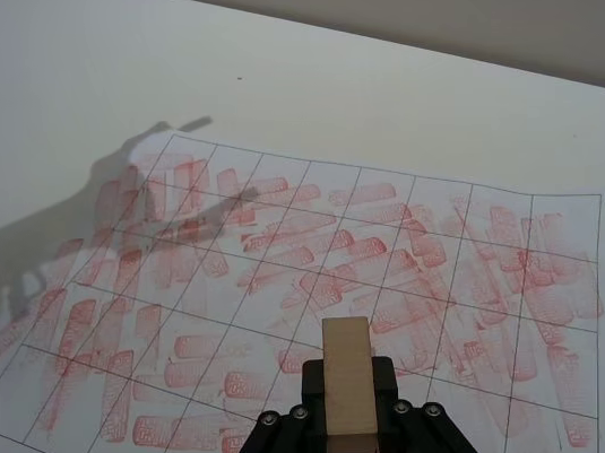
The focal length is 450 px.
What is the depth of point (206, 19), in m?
0.369
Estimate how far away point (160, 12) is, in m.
0.382
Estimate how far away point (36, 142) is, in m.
0.306
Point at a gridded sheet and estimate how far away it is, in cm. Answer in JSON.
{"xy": [172, 328], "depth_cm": 21.9}
